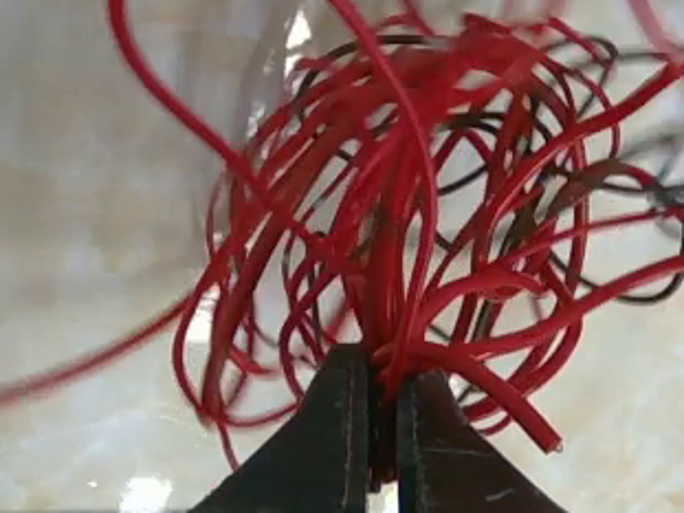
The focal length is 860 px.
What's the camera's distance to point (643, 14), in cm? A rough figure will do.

The camera is 23 centimeters from point (643, 14).

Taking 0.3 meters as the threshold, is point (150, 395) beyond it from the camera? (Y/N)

N

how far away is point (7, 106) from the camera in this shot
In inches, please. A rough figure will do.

Looks like 7 inches.

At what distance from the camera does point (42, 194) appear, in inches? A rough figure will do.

The depth is 7 inches.

